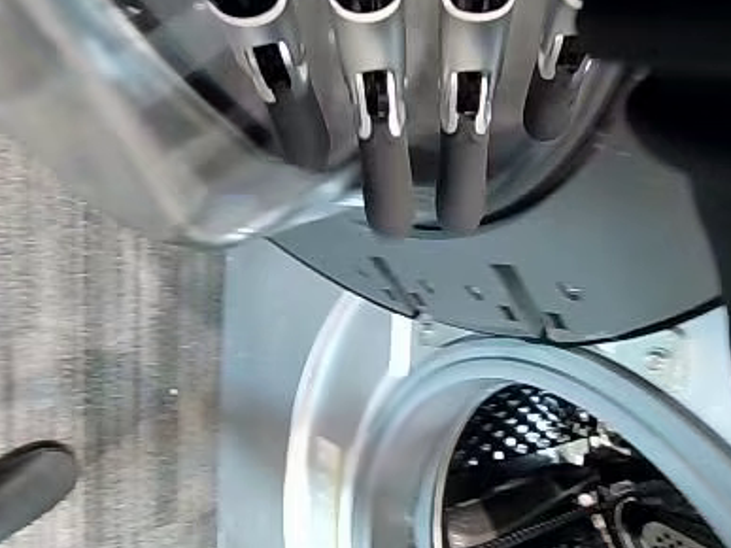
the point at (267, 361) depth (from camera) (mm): 547
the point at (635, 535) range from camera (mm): 646
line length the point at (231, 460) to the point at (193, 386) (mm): 96
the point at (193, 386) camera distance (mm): 669
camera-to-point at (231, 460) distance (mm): 621
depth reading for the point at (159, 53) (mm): 151
